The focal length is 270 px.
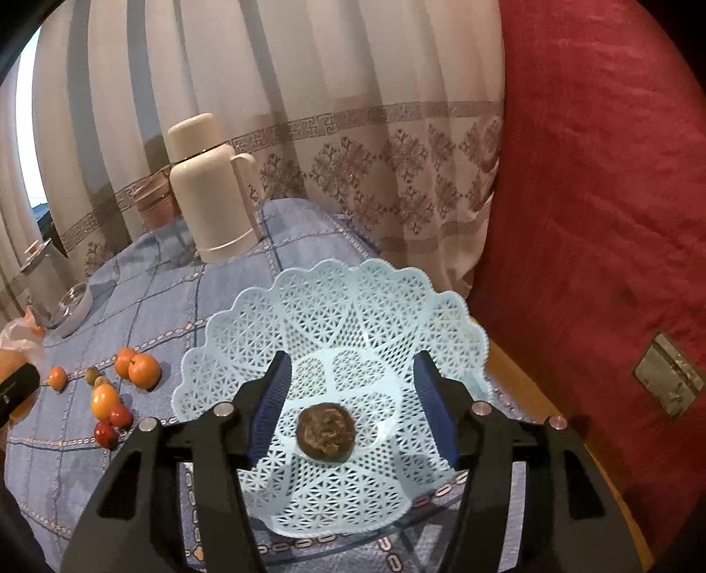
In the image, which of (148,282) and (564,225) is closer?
(148,282)

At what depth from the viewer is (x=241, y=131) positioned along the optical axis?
52.5 cm

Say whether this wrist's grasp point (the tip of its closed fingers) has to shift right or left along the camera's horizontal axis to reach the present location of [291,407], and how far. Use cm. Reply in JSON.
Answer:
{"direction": "left", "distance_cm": 4.7}

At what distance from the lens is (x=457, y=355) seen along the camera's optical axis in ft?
0.565

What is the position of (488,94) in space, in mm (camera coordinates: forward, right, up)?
(644, 464, 652)

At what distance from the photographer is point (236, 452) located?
0.200 feet

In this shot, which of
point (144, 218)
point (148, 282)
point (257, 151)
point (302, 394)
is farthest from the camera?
point (257, 151)

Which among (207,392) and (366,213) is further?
(366,213)

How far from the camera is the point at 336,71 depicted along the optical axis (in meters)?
0.501

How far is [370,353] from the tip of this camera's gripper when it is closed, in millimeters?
103

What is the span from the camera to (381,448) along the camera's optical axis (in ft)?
0.525

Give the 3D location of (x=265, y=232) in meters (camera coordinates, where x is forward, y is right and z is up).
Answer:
(0.462, -0.151, 0.099)

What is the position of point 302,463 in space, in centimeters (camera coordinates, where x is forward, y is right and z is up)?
(15.7, -3.3, -12.2)

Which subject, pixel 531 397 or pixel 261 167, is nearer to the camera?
pixel 261 167

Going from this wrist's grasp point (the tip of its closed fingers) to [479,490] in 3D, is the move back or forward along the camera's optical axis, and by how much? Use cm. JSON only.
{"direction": "back", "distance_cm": 8.4}

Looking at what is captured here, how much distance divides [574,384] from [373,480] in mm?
908

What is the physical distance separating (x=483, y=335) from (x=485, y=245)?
960 millimetres

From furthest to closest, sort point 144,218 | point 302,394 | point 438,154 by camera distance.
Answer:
point 438,154 → point 144,218 → point 302,394

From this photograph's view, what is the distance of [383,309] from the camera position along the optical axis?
237mm

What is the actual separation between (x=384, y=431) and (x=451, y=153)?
2.601 feet

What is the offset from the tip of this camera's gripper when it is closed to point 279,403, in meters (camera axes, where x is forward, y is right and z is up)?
(-0.028, -0.030, -0.011)

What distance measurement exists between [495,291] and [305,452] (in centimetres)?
101.1

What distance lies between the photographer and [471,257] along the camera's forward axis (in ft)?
3.064

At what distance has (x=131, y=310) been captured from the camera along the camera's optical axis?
345mm

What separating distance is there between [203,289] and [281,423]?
25.0 cm

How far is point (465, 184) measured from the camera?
2.543ft

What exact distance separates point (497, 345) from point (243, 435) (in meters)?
1.156
